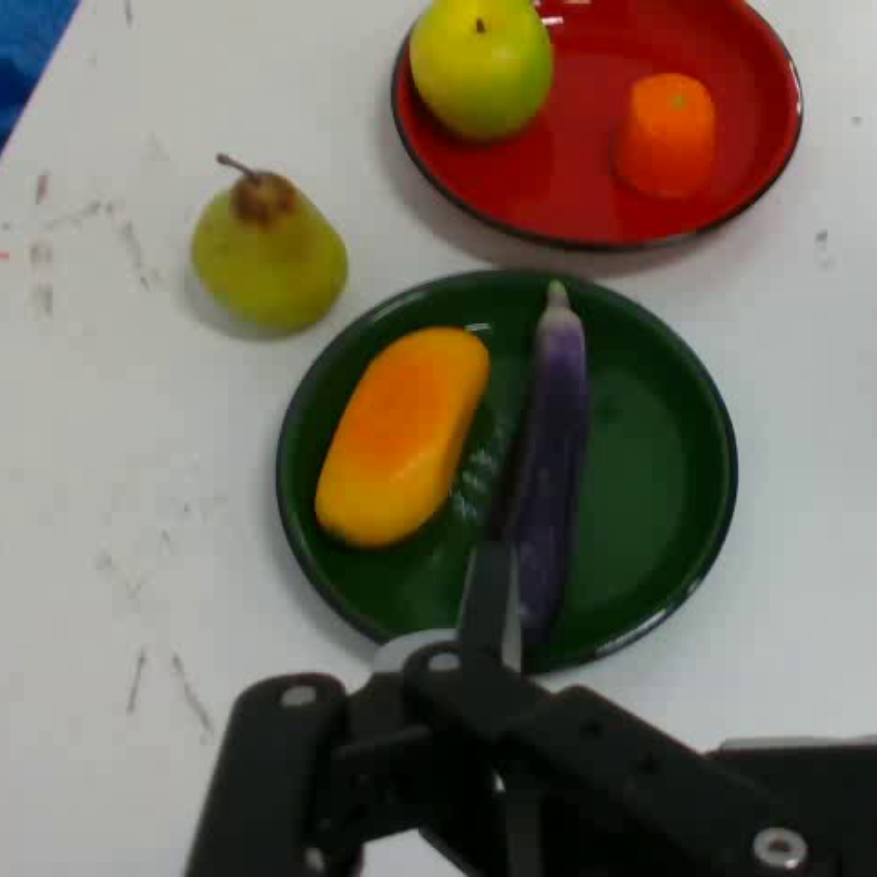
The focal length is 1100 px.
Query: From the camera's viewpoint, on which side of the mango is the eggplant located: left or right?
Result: Right.
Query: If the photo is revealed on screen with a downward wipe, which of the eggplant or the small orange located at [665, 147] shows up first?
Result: The small orange.
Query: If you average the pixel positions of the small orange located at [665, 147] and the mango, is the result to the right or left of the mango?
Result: Right.
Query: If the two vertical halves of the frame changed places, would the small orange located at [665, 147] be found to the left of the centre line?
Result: Yes.
